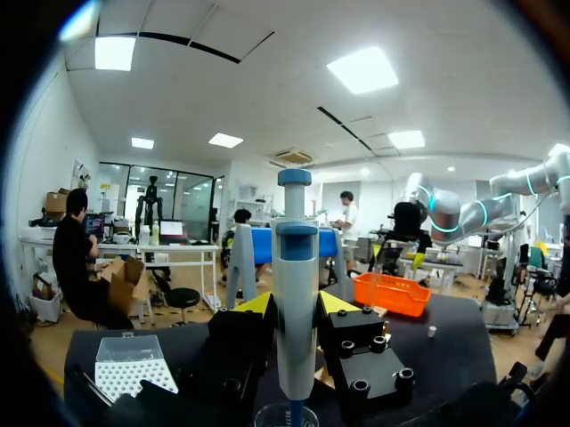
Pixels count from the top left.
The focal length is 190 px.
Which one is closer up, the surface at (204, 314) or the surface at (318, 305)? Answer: The surface at (318, 305)
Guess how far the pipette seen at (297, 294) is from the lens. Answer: 0.3 feet
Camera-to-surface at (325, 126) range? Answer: 9.2 feet
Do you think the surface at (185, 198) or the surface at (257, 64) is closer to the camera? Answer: The surface at (257, 64)
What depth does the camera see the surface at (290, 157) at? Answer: 14.3 feet
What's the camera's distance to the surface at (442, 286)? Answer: 6.7 feet
